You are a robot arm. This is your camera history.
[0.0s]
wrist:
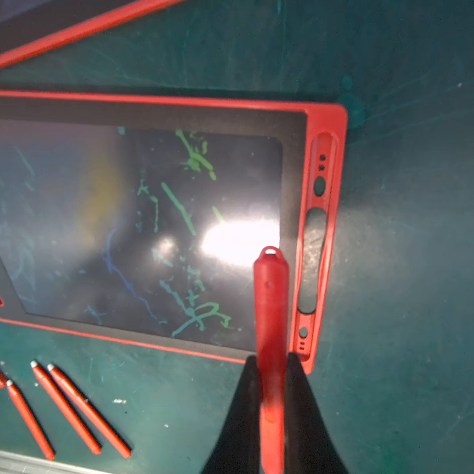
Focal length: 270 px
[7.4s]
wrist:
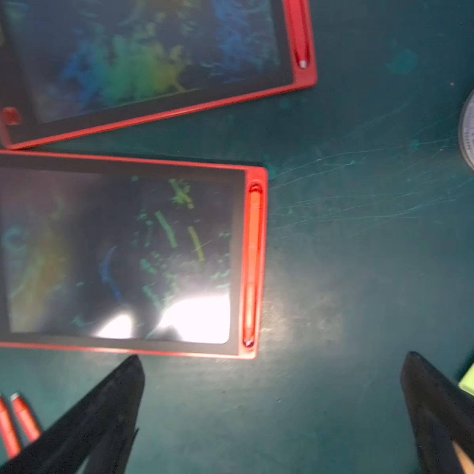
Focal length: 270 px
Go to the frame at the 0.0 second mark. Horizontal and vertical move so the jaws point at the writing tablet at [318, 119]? 1.9 cm right, then 7.5 cm up
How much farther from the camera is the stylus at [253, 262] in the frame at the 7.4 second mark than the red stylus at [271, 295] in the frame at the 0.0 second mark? 12.5 cm
